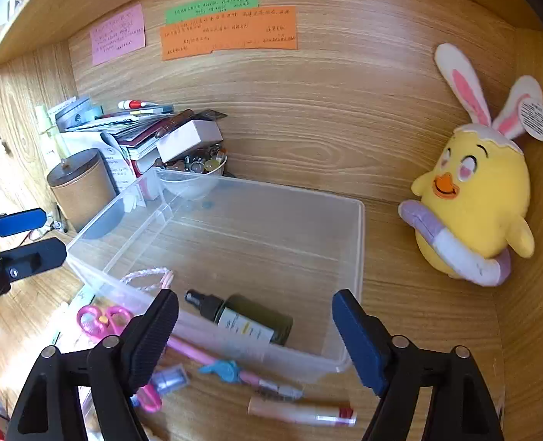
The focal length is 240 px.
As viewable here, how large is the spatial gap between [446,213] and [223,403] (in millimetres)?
266

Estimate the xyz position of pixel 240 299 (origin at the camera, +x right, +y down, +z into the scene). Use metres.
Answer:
(-0.025, 0.065, 0.188)

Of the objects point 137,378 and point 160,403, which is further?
point 160,403

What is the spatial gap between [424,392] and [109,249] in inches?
14.02

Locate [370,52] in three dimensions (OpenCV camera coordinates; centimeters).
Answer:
(12.6, -20.9, 22.3)

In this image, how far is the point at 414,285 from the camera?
0.230 metres

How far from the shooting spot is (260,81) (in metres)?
0.287

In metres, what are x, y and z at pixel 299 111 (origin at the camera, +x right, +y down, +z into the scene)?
(0.039, -0.149, 0.303)

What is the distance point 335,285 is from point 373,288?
0.043m

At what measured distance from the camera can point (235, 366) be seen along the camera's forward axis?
16.1 centimetres

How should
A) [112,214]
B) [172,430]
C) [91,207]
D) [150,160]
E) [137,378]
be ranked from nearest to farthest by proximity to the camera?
[137,378], [172,430], [112,214], [91,207], [150,160]

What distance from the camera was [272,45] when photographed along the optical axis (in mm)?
250

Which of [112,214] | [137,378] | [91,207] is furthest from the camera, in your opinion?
[91,207]

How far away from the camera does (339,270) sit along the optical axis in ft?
0.818

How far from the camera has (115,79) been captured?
12.37 inches

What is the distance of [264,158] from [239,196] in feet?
0.390

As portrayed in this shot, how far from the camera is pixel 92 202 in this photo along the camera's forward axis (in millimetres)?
255

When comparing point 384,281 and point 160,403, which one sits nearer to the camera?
point 160,403

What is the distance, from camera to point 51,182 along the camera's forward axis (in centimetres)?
20.8

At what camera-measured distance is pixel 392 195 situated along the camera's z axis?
1.112 feet
